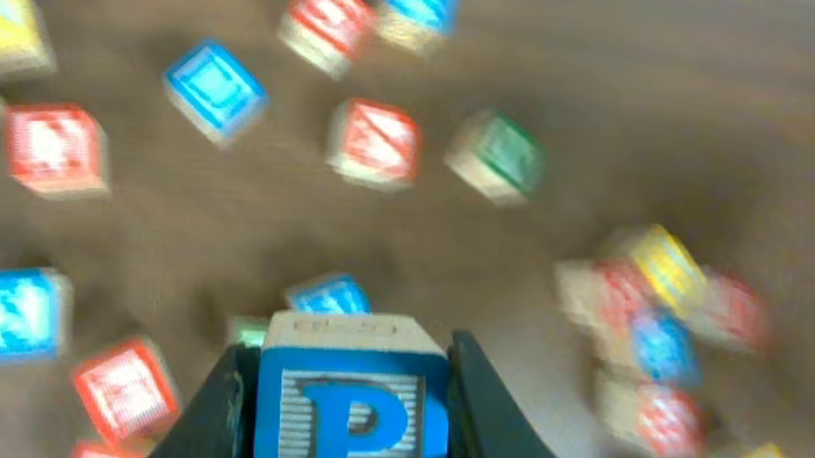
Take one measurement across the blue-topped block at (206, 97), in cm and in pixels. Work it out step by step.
True size ~ 3.4 cm
Edge pixels: (188, 115), (241, 66)
Size in the image = sqrt((241 - 188)**2 + (115 - 66)**2) = 72 px
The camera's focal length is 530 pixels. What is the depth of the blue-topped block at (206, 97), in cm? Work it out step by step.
Depth = focal length * true size / size in the image = 530 * 3.4 / 72 = 25.0 cm
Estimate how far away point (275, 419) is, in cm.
8.1
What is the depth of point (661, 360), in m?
0.290
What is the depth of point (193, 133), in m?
0.270
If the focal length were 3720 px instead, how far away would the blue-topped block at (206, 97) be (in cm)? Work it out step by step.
Depth = focal length * true size / size in the image = 3720 * 3.4 / 72 = 175.7 cm
